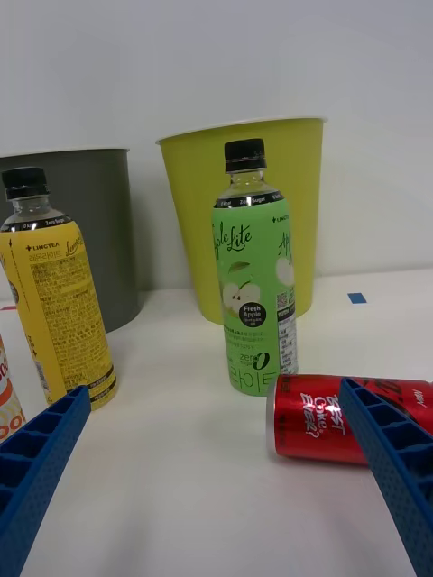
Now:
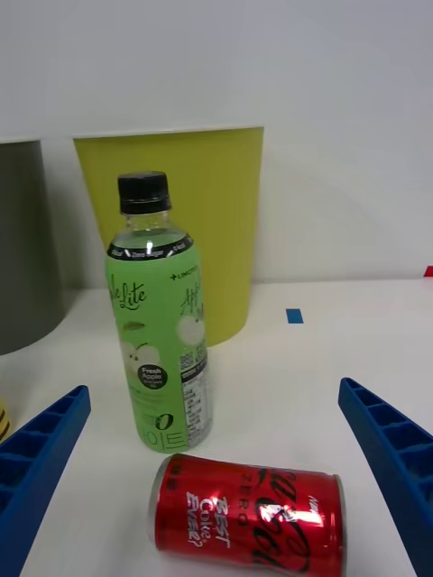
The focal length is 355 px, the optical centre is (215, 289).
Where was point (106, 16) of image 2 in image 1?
[179, 51]
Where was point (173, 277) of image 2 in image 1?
[273, 219]
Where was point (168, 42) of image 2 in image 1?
[230, 66]
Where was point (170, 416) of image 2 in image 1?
[266, 354]
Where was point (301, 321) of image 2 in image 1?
[364, 301]
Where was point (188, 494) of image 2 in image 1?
[302, 394]
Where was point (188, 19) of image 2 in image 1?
[247, 45]
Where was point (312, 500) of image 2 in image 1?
[417, 392]
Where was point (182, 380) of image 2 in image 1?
[278, 318]
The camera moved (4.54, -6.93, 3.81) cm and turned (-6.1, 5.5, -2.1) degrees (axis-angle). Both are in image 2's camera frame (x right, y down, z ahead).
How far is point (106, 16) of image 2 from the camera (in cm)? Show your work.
Match in image 1: (179, 51)
Lens distortion: small
With the camera's turn undone = (179, 51) rotated by (6.1, -5.5, 2.1) degrees = (150, -14)
Shift in x = 150 - 106 = 44 px
Pixels from centre = 150 - 215 = -65 px
Depth = (focal length × move right - pixels from centre × move ahead) / shift = (355 × 4.54 - (-65) × 3.81) / 44 = (1611.7 - (-247.65)) / 44 = 1859.35 / 44 = 42.3 cm
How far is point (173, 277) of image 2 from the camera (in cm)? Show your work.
Match in image 1: (273, 219)
Lens distortion: small
With the camera's turn undone = (273, 219) rotated by (6.1, -5.5, 2.1) degrees = (243, 181)
Shift in y = 181 - 277 = -96 px
Pixels from centre = 181 - 289 = -108 px
Depth = (focal length × move down - pixels from centre × move ahead) / shift = (355 × (-6.93) - (-108) × 3.81) / (-96) = (-2460.15 - (-411.48)) / (-96) = -2048.67 / (-96) = 21.3 cm
